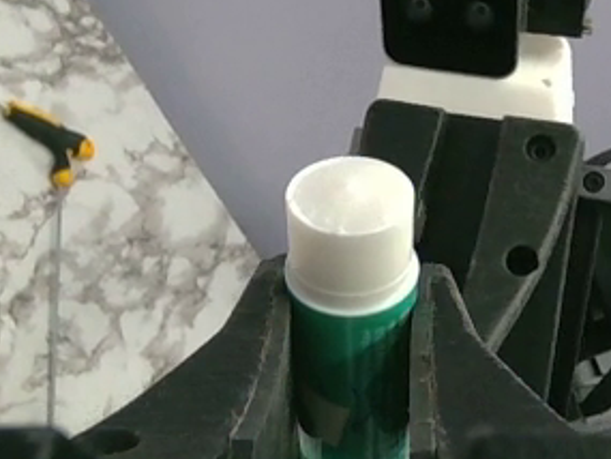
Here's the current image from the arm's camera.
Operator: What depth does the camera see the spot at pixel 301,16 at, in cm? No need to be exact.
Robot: Depth: 78 cm.
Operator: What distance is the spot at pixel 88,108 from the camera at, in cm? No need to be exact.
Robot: It's roughly 73 cm from the lens.
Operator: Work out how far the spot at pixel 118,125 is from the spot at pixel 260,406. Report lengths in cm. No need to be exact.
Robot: About 70 cm.
